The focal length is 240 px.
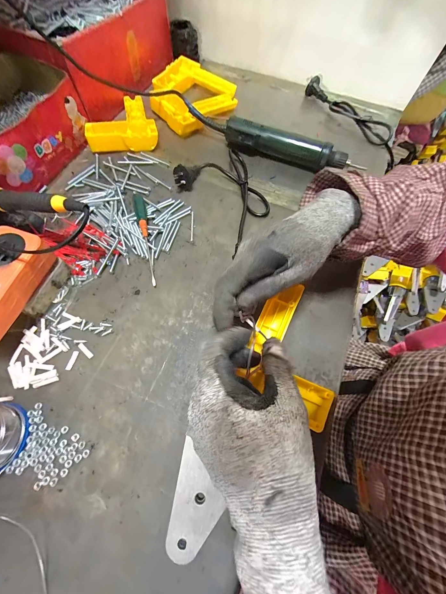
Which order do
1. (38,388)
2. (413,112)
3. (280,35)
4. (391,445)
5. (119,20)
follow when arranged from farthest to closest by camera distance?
(413,112) → (280,35) → (119,20) → (38,388) → (391,445)

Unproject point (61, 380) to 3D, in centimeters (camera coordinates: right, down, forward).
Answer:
(-18.0, 9.5, 26.0)

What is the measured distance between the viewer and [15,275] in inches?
9.75

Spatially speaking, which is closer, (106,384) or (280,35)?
(106,384)

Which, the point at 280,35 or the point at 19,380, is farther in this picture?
the point at 280,35

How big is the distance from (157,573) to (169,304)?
257 millimetres

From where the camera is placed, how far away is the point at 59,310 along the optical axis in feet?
0.97

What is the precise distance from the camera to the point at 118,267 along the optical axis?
331 mm

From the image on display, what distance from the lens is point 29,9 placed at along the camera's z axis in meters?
0.41

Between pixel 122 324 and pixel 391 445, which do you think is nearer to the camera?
pixel 391 445

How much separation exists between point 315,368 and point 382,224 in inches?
6.53

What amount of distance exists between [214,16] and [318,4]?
11.02 inches

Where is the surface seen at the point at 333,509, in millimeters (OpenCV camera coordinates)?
(161, 310, 322)

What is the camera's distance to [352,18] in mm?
422

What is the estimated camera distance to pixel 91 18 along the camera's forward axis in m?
0.42

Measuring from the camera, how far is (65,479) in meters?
0.22

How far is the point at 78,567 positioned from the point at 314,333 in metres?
0.32

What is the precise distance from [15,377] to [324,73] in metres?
0.86

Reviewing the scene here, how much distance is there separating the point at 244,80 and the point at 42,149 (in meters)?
0.46

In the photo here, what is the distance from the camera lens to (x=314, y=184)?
28.0 cm

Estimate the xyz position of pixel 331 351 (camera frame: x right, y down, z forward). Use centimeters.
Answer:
(13.2, 6.7, 28.3)

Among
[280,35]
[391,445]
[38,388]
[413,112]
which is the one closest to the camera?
[391,445]

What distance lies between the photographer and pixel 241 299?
0.714ft
